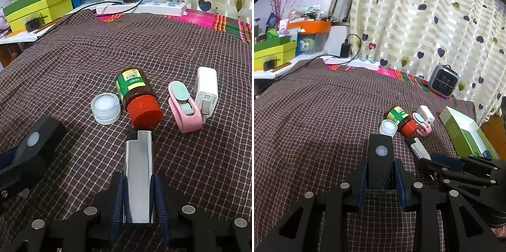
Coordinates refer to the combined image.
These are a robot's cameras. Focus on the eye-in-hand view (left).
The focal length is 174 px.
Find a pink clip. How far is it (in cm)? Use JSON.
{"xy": [184, 108], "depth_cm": 14.3}
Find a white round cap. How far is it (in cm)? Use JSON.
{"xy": [105, 109], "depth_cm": 15.1}
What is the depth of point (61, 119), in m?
0.167
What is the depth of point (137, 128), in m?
0.149
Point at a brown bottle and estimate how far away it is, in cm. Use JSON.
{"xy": [136, 91], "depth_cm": 14.4}
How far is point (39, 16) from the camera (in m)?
0.440
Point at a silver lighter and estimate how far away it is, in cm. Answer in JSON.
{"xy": [138, 167], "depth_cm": 12.1}
